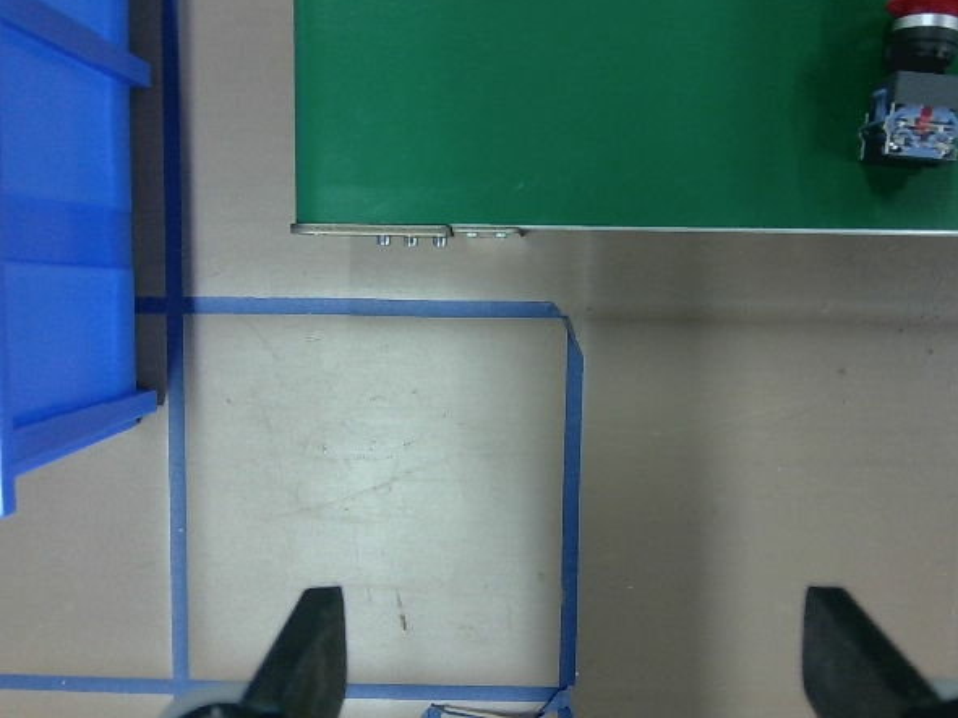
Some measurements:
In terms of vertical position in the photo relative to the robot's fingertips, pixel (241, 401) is further up.
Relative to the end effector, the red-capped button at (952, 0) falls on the right.
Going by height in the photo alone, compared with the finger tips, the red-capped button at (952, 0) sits higher.
